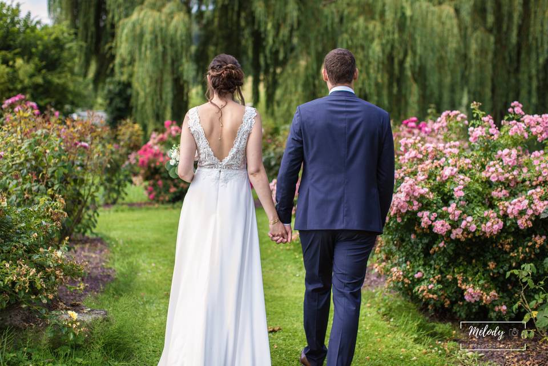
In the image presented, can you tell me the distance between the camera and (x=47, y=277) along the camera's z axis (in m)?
3.33

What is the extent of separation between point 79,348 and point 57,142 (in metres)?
1.95

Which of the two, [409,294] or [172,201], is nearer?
[409,294]

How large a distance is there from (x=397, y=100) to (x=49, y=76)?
6369mm

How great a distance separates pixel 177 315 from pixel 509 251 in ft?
7.78

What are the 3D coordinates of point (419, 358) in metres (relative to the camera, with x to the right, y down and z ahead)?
(0.94, 1.13, 3.64)

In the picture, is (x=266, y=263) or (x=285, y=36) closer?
(x=266, y=263)

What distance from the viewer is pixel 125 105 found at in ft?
53.6

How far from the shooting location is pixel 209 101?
313cm

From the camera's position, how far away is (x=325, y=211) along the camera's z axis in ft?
9.77

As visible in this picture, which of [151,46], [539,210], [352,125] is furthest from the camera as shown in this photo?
[151,46]

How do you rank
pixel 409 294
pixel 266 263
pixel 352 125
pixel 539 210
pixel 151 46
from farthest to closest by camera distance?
pixel 151 46, pixel 266 263, pixel 409 294, pixel 539 210, pixel 352 125

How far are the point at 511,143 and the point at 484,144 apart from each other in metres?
0.19

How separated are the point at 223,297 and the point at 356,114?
1212 millimetres

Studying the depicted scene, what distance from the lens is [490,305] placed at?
3947 millimetres

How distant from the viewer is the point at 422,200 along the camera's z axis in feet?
13.2

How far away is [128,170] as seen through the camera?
836cm

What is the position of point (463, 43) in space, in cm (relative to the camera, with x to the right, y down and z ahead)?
(346, -254, 1026)

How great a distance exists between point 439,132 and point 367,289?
1.56 metres

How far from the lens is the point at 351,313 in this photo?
290 cm

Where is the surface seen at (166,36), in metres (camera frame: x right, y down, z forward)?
(-1.80, -2.47, 9.49)

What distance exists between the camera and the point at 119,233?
7.49 m

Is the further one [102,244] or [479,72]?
[479,72]
